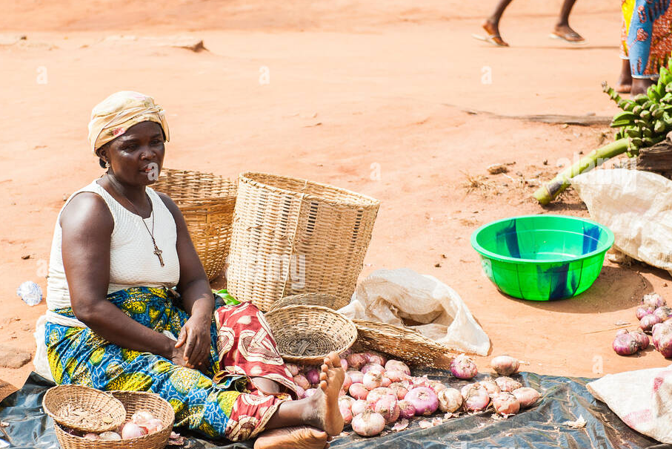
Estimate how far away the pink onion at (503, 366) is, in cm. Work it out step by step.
Edge pixels: (490, 364), (519, 364)
True size ≈ 12.8 cm
Size in the image = 519 - 490 = 29 px
Focal length ≈ 840 px
Depth = focal length · true size / size in the image = 840 · 12.8 / 29 = 370.8 cm
